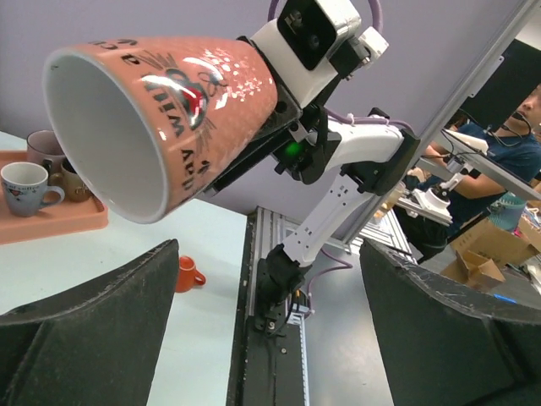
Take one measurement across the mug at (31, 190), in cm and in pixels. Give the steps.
Physical span ≈ 9.2 cm
Edge pixels: (18, 163), (40, 209)
Span in the image = sqrt((40 - 18)^2 + (209 - 163)^2) = 51 px
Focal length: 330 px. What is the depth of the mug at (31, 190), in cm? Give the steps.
Distance = focal length * physical span / span in the image = 330 * 9.2 / 51 = 59.5 cm
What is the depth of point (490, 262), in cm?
234.1
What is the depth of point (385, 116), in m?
0.56
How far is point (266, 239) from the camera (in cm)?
89.3
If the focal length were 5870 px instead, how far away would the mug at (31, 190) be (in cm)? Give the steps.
Distance = focal length * physical span / span in the image = 5870 * 9.2 / 51 = 1058.9 cm
